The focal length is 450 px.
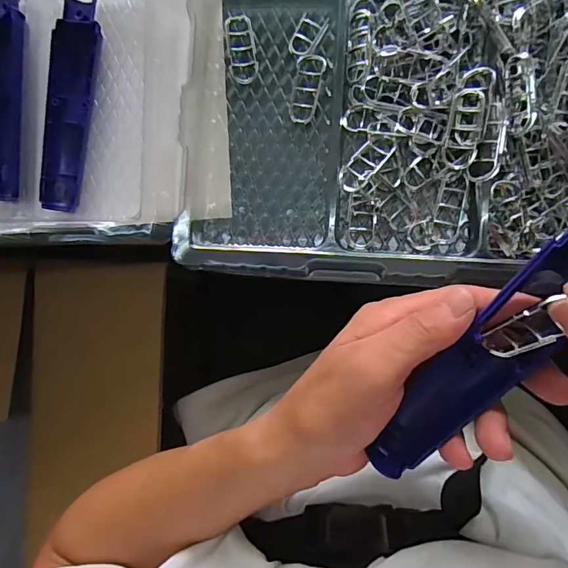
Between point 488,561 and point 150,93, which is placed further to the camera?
point 150,93

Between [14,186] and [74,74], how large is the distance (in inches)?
4.10

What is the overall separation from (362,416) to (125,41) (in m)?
0.347

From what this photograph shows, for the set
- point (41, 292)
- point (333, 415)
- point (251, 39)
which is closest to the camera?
point (333, 415)

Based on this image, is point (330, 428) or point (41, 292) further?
point (41, 292)

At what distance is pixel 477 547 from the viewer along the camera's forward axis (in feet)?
0.869

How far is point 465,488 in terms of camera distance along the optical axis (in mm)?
306

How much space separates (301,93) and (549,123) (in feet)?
0.575

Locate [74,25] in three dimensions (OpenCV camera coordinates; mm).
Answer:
(-169, -208, 353)

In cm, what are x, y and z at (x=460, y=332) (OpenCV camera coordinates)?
(8.5, 2.3, 21.7)

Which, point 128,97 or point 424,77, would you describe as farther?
point 128,97

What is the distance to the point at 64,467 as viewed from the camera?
61.7 cm

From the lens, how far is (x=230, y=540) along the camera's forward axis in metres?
0.306

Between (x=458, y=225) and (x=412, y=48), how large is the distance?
0.129 meters

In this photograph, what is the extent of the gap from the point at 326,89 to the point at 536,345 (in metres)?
0.234

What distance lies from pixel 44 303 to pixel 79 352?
0.101m

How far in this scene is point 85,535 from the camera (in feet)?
1.072

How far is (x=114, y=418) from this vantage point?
67.6 centimetres

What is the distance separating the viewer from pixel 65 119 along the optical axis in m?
0.362

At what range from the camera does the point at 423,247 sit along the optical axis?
1.085ft

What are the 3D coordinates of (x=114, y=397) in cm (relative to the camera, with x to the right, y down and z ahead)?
(-25.6, 17.1, 67.7)

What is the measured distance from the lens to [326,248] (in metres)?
0.323

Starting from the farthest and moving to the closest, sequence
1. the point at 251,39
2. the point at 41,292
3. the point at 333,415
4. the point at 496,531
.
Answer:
the point at 41,292, the point at 251,39, the point at 496,531, the point at 333,415
